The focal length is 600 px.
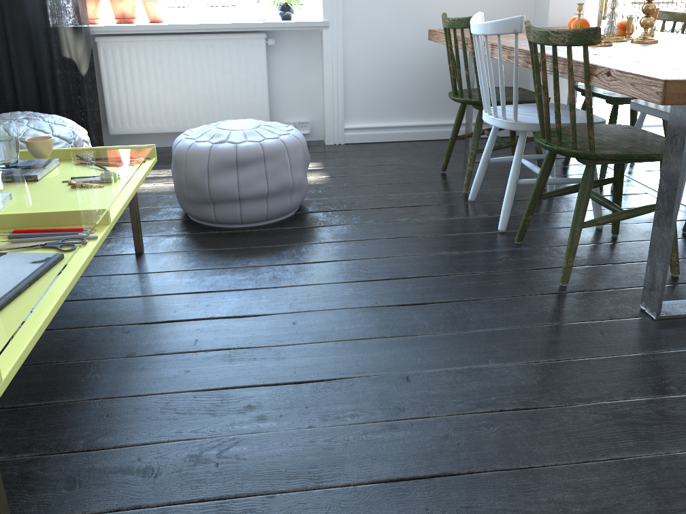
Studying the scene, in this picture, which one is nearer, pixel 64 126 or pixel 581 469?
pixel 581 469

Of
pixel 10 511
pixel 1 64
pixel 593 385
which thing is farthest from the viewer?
pixel 1 64

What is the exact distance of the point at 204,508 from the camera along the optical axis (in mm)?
1198

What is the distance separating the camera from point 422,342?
1704 mm

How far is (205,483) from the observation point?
49.2 inches

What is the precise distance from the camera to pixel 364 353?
1.66m

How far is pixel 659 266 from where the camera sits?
1.74m

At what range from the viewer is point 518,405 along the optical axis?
1452 mm

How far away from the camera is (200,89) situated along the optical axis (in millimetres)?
3596

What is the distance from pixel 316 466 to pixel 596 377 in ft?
2.45

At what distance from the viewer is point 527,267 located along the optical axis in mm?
2122

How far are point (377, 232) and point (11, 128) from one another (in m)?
1.36

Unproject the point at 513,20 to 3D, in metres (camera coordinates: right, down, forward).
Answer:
(0.61, -0.84, 2.06)

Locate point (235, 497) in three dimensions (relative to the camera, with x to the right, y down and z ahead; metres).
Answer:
(-0.21, 0.46, 1.22)

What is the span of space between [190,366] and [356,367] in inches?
17.2

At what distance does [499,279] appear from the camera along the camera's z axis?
6.70 feet

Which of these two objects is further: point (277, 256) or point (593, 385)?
point (277, 256)

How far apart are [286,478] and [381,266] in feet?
3.29

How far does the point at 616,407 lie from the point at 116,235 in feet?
6.24

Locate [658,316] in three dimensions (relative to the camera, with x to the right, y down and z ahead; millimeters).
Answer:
(921, 171, 1785)

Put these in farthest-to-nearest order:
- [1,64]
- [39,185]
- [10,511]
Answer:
[39,185], [1,64], [10,511]

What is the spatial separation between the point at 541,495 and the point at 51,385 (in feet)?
3.84
